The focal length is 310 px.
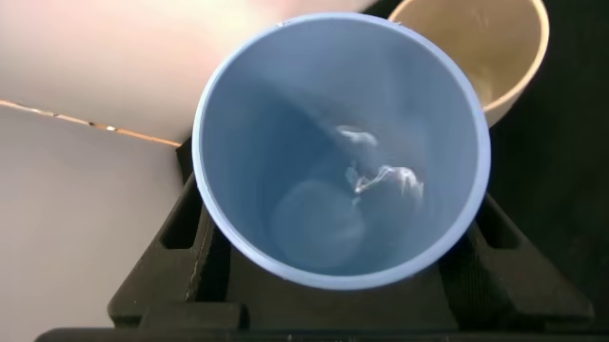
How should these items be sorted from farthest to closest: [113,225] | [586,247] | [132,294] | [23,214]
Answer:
1. [113,225]
2. [23,214]
3. [586,247]
4. [132,294]

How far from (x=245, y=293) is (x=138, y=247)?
0.12 meters

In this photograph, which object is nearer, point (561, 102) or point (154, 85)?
point (561, 102)

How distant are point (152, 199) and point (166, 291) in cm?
32.0

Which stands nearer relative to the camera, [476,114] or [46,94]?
[476,114]

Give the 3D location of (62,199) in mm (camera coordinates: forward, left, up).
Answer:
(278, 216, -28)

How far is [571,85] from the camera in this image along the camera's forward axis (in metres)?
0.21

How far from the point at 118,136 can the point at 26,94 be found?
0.09 meters

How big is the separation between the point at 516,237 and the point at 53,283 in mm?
316

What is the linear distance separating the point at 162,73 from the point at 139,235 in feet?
0.56

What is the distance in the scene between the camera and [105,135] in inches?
13.33

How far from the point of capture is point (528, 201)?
0.21 metres

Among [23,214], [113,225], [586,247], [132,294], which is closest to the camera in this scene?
[132,294]

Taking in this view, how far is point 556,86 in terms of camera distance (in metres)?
0.22

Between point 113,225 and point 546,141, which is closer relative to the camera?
point 546,141

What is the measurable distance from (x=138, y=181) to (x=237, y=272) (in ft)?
0.50

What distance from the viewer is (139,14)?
252mm

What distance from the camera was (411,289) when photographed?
24.6 cm

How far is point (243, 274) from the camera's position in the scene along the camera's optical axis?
0.33m

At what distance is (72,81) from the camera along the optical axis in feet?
0.91

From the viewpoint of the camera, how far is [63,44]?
246 mm

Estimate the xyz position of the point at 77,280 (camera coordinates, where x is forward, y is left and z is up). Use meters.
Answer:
(0.262, 0.190, -0.096)

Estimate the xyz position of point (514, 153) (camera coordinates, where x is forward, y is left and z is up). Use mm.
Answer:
(225, -159, 12)
